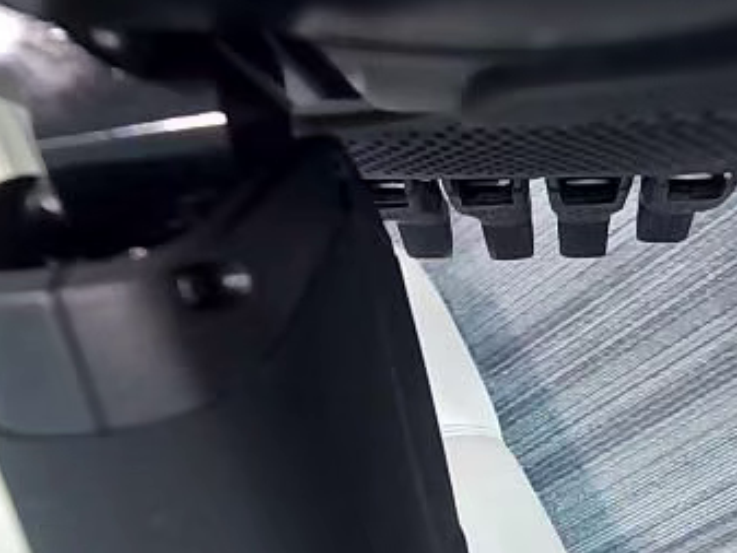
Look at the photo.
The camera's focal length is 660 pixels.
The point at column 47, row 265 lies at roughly 2.1 in from the camera.
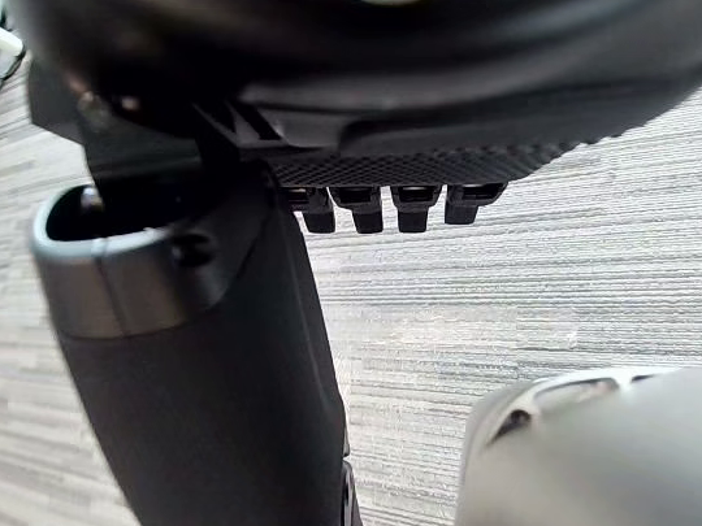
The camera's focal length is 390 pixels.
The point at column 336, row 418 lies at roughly 3.2 in from the camera.
